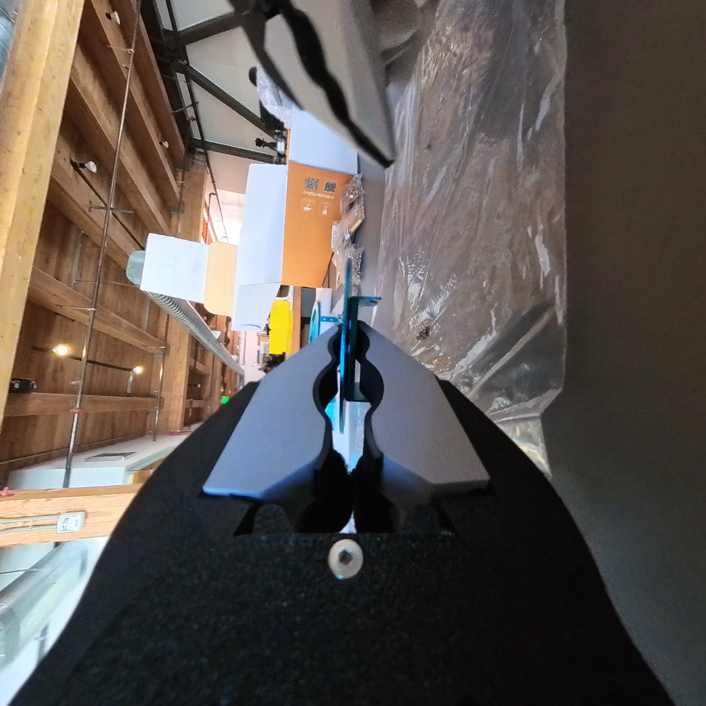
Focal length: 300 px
> From the camera, how far is the spot at pixel 370,154?
6.4in
> From the camera, how far is the spot at pixel 113,271?
193.1in
> From the camera, how far is the spot at pixel 119,8?
167.1in
> From the camera, how far is the spot at pixel 119,450?
179.6in
> From the camera, how far is the spot at pixel 684,362?
2.8in
> From the camera, how far is the spot at pixel 575,290?
3.9in
> How much distance lies between the spot at pixel 113,271 and the spot at pixel 119,8, point to point?
145.9in
